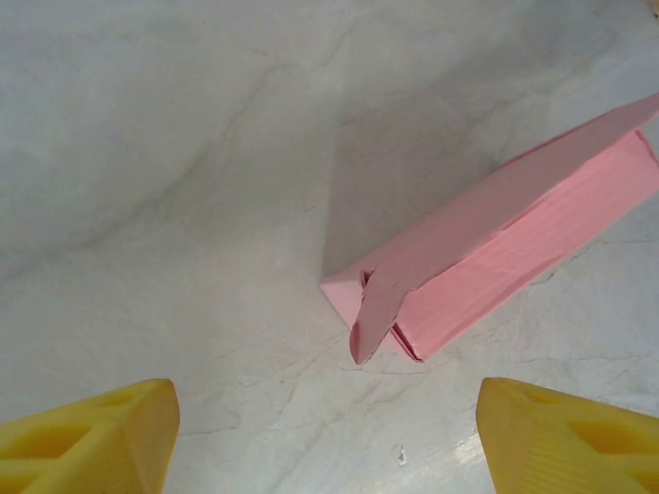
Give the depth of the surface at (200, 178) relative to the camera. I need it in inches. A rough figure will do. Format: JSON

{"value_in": 10}

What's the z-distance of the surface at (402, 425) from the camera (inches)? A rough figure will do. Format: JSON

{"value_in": 10}

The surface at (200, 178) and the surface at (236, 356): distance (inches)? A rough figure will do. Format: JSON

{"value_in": 5}

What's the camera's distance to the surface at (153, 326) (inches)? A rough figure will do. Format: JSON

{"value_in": 10}

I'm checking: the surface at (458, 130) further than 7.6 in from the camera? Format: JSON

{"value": true}

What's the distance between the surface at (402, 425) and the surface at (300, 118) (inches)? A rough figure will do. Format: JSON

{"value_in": 8}

